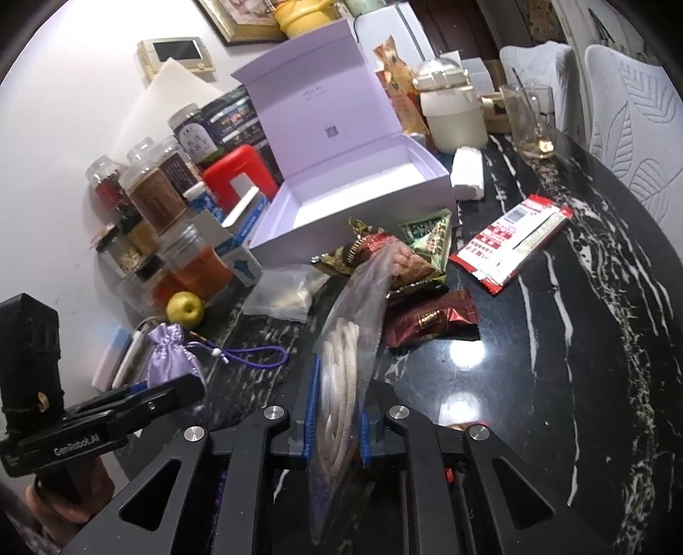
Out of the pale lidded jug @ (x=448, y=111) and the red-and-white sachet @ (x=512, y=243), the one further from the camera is the pale lidded jug.
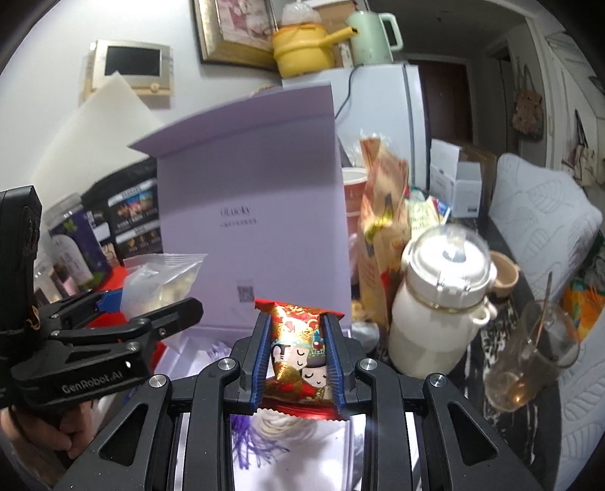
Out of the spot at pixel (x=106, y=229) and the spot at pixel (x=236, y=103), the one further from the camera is the spot at pixel (x=106, y=229).
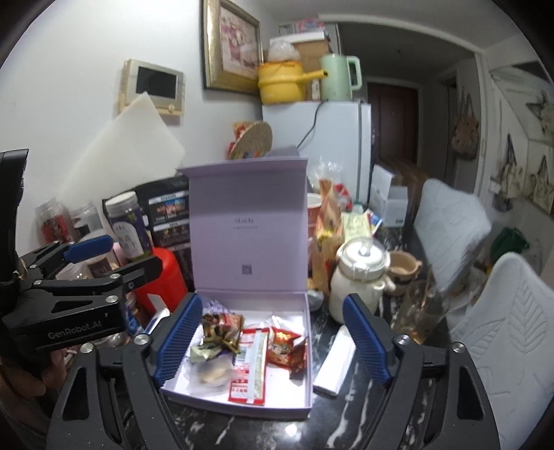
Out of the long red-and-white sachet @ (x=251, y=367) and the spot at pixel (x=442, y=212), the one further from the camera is the spot at pixel (x=442, y=212).
